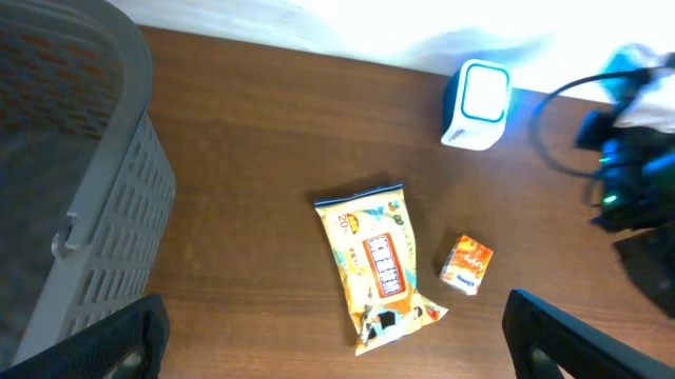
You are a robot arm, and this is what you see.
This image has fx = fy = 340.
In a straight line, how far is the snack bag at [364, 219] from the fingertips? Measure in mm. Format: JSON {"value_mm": 405}
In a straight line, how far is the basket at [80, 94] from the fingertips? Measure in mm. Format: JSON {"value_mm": 411}
